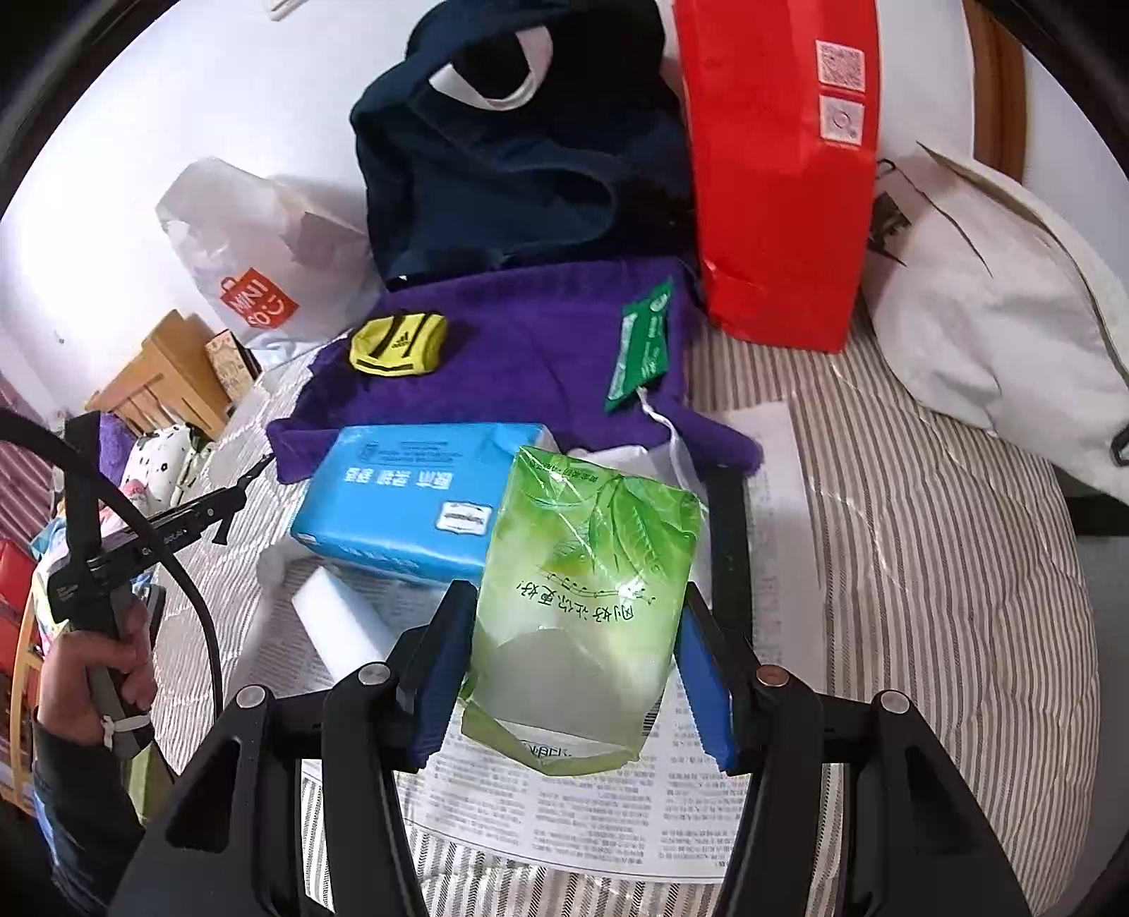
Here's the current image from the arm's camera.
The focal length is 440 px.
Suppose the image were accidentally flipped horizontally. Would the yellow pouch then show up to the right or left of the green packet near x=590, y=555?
right
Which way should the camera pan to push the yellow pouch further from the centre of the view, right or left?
right
